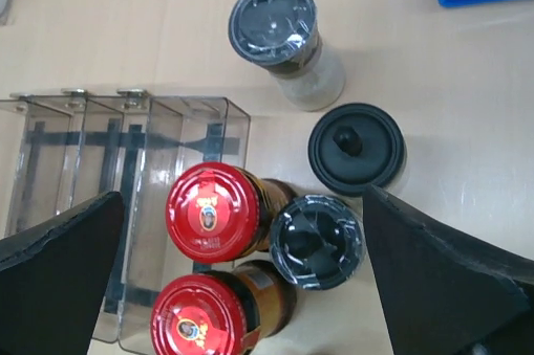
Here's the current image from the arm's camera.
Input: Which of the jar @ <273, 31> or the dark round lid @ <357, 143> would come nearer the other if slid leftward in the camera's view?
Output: The dark round lid
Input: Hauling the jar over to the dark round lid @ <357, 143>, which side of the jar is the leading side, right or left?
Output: Right
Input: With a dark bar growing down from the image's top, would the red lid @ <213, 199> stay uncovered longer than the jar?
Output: Yes
